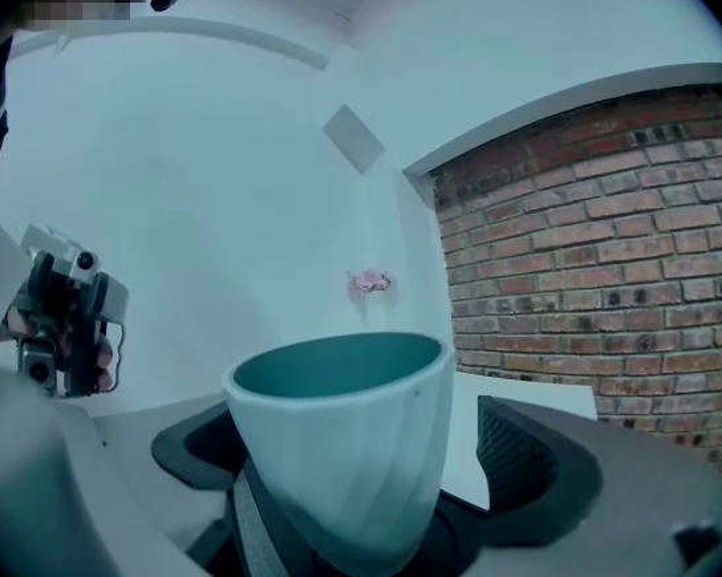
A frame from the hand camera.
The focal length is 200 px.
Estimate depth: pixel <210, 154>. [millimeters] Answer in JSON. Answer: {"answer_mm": 409}
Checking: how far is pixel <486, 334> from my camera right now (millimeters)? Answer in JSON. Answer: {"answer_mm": 567}
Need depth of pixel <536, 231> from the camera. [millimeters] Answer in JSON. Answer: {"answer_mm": 436}
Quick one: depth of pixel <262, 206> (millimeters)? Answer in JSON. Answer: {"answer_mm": 494}
